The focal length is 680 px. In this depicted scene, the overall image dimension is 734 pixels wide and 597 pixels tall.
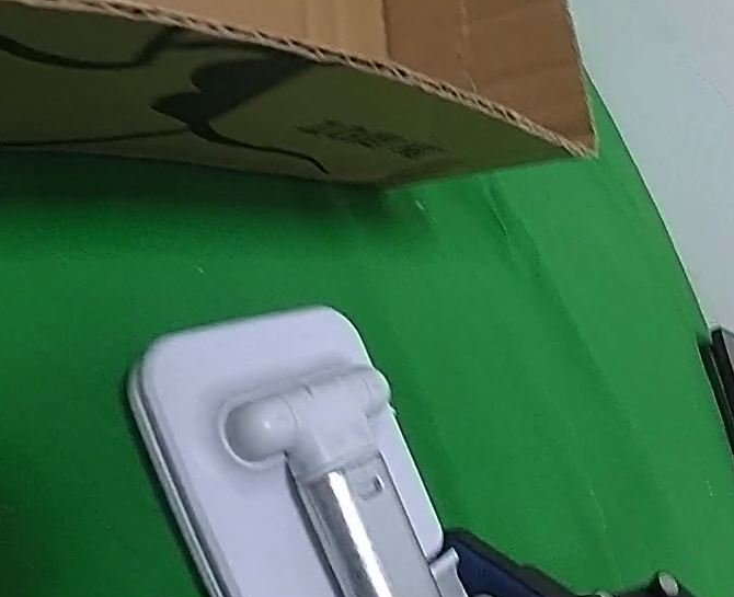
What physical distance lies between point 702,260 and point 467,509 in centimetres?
50.5

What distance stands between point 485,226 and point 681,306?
1.031ft

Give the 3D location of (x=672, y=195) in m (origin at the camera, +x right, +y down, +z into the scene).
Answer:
(0.299, -0.113, 0.617)

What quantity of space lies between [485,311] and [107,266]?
161 millimetres

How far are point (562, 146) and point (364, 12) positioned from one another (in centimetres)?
10.3

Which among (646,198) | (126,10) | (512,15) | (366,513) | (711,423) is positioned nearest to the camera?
(126,10)

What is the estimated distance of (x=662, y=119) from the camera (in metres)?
0.617

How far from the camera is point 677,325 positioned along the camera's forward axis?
487 millimetres

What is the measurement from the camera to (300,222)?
0.681 ft

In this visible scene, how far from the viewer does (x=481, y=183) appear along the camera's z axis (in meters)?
0.315

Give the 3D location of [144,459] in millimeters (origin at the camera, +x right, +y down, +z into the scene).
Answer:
(-49, 34, 137)

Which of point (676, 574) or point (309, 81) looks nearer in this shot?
point (309, 81)

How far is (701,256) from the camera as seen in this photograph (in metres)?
0.601

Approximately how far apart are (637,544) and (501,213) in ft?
0.569

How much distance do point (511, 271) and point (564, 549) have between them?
12.5cm

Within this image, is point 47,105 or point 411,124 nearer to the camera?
point 47,105

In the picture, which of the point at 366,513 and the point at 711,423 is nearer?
the point at 366,513

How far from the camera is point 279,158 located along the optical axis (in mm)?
188

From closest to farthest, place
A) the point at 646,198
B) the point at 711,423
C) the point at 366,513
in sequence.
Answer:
the point at 366,513, the point at 711,423, the point at 646,198

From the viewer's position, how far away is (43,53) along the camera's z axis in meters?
0.098

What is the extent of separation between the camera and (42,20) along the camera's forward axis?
0.088 meters

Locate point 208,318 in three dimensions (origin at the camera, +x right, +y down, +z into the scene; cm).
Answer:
(-4.0, 0.4, 16.7)

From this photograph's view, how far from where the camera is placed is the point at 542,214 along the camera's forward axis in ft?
1.179
